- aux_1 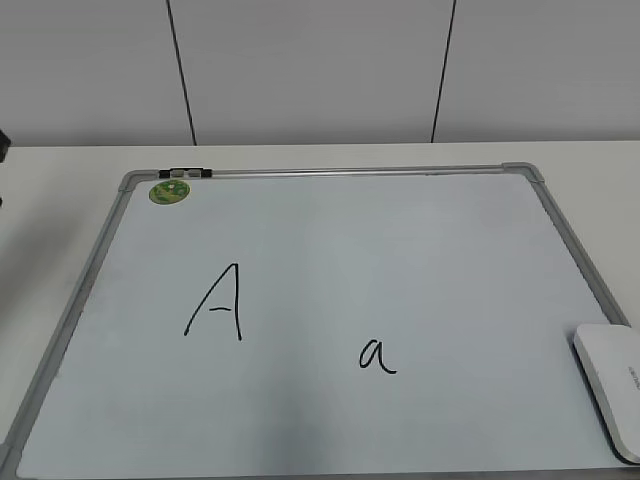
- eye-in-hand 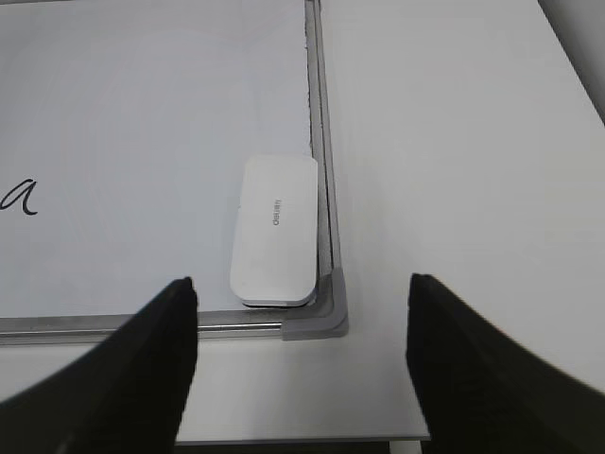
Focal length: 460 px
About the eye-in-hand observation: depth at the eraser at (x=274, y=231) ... 14.0 in.
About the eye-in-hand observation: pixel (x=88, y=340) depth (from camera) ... 13.3 in.
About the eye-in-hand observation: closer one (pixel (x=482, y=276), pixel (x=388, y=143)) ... Pixel (x=482, y=276).
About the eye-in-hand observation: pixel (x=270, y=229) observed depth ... 14.0 in.
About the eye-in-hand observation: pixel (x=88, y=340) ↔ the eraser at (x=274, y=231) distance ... 6.1 in.
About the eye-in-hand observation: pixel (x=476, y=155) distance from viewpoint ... 17.0 in.
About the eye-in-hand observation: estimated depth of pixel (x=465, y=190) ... 16.1 in.
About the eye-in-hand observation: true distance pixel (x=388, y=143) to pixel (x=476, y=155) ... 3.2 in.
